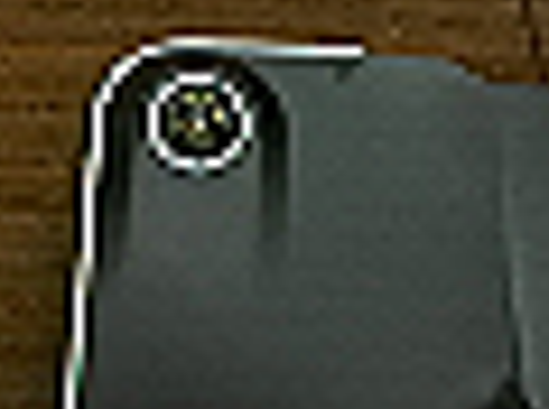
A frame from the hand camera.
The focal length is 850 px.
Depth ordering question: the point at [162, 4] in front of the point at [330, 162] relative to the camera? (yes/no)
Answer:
No.
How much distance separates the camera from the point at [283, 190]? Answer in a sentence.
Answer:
It's roughly 45.8 centimeters from the lens.
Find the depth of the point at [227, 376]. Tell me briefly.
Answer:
Maybe 42.6 centimeters.
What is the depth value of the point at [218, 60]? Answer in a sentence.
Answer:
It's roughly 47.9 centimeters from the lens.
